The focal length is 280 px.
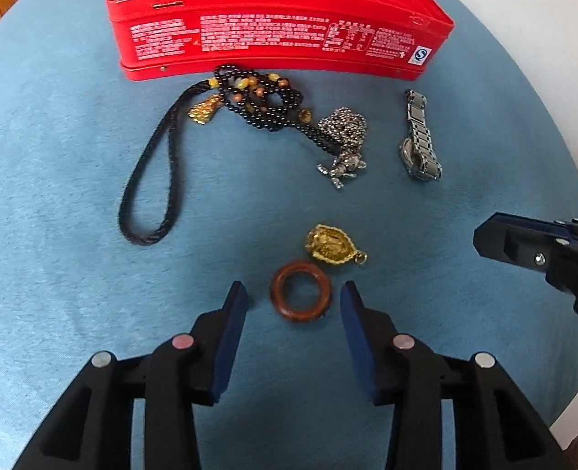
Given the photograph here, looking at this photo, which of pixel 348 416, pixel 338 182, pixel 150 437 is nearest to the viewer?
pixel 150 437

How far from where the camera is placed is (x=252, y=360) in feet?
0.389

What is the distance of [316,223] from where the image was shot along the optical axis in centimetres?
14.3

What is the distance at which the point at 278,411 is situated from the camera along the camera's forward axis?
11.3 centimetres

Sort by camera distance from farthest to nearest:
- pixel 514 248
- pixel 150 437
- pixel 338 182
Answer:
pixel 338 182
pixel 514 248
pixel 150 437

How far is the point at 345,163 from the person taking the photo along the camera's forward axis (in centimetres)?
15.2

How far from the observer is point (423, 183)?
6.53 inches

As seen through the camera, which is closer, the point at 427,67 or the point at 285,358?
the point at 285,358

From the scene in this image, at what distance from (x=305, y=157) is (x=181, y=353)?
0.393 feet

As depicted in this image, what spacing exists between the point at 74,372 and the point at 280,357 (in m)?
0.107

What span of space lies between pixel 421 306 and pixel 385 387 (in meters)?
0.093

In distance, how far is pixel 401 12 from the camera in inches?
5.05

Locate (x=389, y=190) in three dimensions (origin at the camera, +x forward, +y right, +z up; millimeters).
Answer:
(158, 60, 26)

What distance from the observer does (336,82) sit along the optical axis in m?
0.178

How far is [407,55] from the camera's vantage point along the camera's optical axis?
16.9 cm

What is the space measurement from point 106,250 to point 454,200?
0.699 ft

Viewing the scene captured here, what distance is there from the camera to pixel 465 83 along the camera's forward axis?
224 millimetres

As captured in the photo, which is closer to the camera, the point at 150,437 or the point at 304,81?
the point at 150,437

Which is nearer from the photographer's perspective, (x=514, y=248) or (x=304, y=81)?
(x=514, y=248)

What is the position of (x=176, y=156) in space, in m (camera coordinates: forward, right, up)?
(0.138, -0.061, 0.042)

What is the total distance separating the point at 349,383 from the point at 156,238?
0.117m

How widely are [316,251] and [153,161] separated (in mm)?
99

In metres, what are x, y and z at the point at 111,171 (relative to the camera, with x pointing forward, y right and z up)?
(0.129, -0.098, 0.034)
